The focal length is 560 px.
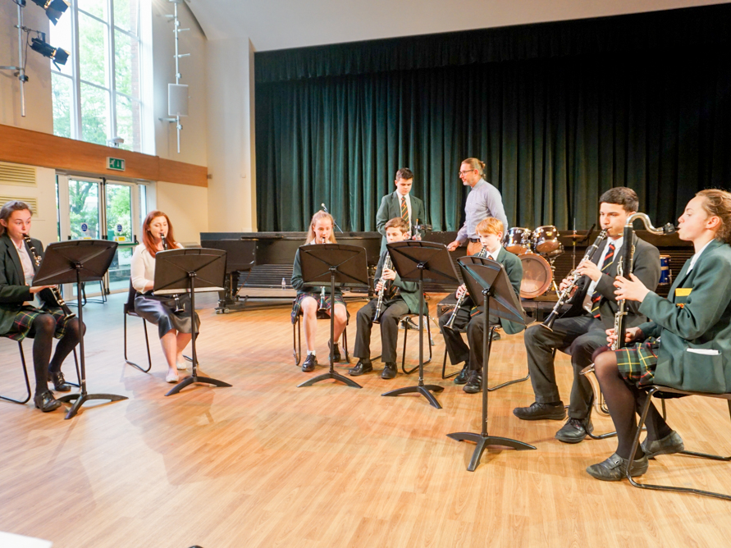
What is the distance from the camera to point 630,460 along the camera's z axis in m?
2.34

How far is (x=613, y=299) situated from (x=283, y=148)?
9.11 metres

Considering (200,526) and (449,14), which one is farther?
(449,14)

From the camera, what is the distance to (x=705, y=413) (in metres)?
3.23

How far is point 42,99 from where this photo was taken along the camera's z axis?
300 inches

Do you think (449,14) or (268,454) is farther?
(449,14)

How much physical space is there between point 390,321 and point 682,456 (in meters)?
1.97

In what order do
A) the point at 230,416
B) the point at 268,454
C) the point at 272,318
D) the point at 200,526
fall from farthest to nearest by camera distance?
the point at 272,318 → the point at 230,416 → the point at 268,454 → the point at 200,526

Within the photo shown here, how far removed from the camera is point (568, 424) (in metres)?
2.89

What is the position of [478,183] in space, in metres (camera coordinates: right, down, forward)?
(1.09, -0.87, 5.42)

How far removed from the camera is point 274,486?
239 centimetres

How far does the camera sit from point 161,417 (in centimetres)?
325

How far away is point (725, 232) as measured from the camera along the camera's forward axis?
2.18 metres

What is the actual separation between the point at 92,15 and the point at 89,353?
6.18m

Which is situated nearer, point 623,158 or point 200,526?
point 200,526

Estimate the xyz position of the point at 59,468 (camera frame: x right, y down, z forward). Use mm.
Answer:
(-1386, 883, 2570)

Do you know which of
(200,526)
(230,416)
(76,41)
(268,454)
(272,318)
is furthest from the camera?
(76,41)

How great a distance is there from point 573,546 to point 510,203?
336 inches

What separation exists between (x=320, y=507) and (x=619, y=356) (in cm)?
137

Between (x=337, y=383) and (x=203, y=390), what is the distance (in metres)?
0.90

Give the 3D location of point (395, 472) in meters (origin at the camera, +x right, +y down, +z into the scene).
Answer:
(0.14, 0.89, 2.52)

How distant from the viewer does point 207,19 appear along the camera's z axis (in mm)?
10161

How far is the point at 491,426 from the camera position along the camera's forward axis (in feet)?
10.1
